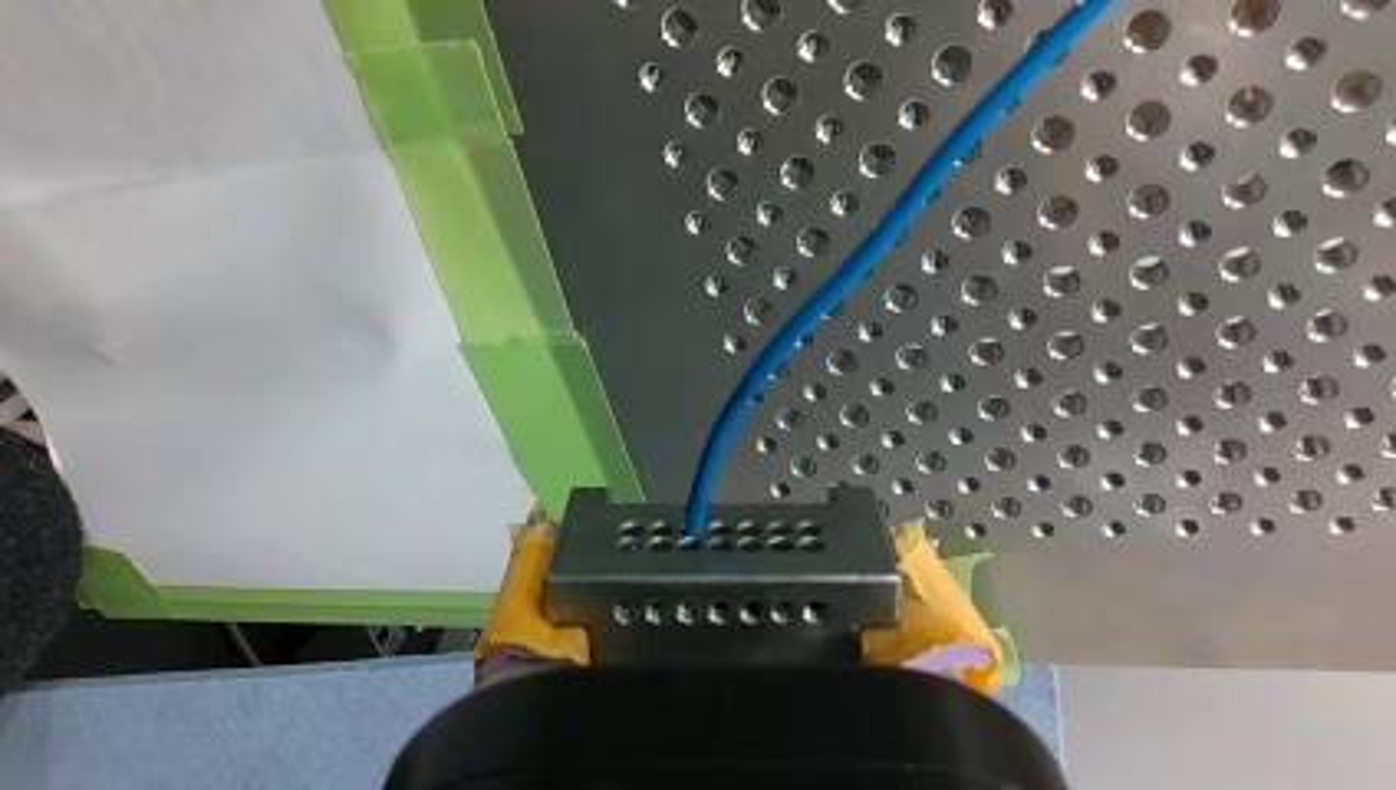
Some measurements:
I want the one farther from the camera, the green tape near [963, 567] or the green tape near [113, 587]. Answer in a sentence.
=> The green tape near [113, 587] lies farther out.
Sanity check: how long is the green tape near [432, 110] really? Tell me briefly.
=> Maybe 8.8 centimeters.
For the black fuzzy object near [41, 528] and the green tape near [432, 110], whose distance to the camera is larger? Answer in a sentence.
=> The black fuzzy object is farther.
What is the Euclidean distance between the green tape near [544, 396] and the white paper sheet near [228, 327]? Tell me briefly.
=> Looks like 11.9 centimeters.
